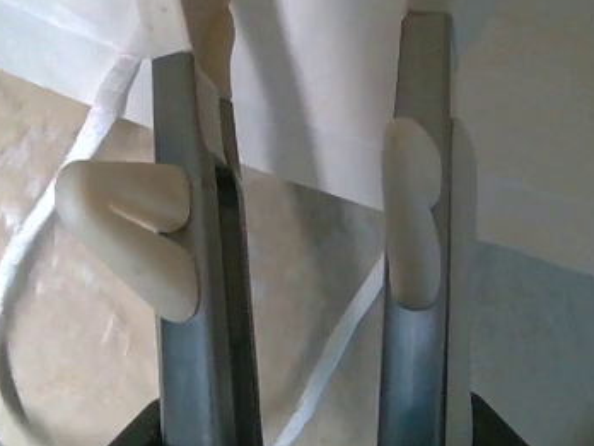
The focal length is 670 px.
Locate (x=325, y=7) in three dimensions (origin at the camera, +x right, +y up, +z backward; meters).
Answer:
(0.007, 0.054, -0.166)

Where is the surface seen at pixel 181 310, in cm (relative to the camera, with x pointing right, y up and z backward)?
(-1.3, -1.0, -7.5)

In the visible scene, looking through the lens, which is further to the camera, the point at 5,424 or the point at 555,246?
the point at 555,246

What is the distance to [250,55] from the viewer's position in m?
0.162

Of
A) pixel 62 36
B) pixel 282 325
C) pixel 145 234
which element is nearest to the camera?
pixel 145 234

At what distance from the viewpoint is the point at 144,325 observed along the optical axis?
0.164 m

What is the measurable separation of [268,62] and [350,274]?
0.058 metres

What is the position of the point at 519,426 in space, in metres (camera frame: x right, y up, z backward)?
(0.065, -0.059, -0.195)

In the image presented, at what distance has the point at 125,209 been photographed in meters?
0.074

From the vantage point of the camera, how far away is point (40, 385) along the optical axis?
0.160 metres

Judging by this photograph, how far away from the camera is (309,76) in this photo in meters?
0.167

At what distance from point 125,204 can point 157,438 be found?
0.088 feet

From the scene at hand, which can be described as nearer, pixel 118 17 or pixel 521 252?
pixel 118 17

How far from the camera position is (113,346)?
16.3cm

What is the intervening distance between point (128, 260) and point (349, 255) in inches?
4.25

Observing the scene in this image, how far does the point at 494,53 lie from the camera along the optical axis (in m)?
0.178

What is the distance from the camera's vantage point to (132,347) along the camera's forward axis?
0.538 ft

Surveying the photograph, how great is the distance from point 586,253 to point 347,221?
75 millimetres

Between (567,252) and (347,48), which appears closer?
(347,48)

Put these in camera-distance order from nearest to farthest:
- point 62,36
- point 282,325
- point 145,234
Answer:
point 145,234 → point 62,36 → point 282,325

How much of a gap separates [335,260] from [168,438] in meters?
0.104

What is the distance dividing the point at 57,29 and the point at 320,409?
0.115 m

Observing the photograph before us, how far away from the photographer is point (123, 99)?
15.6cm
